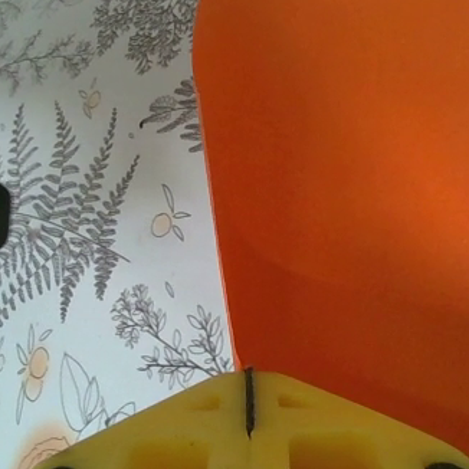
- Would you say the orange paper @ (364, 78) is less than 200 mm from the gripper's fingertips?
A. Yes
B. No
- A
